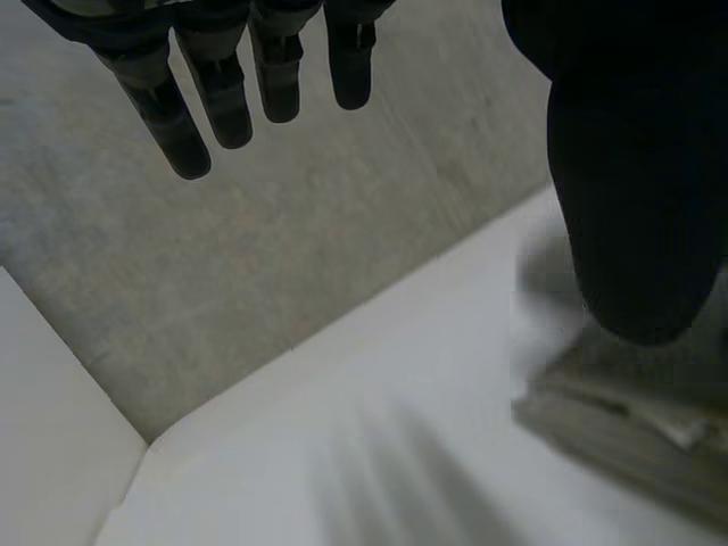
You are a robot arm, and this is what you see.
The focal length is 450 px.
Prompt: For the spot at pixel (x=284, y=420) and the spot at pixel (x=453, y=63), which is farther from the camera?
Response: spot at pixel (x=453, y=63)

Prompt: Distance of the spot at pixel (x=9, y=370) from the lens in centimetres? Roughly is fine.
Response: 48

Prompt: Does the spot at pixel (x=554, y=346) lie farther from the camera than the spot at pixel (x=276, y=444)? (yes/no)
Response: No

